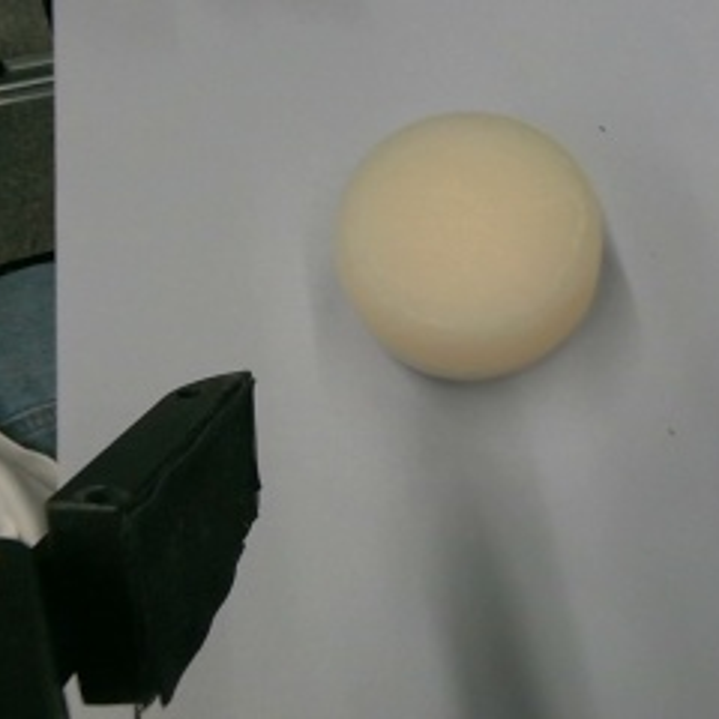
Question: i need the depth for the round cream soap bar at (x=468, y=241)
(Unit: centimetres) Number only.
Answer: 14.8

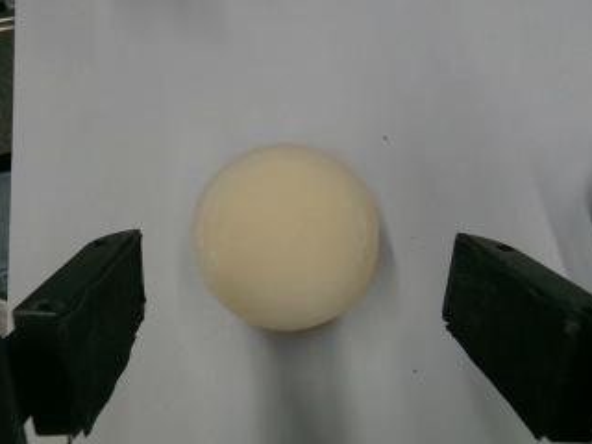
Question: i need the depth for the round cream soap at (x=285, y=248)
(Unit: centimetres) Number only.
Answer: 12.9

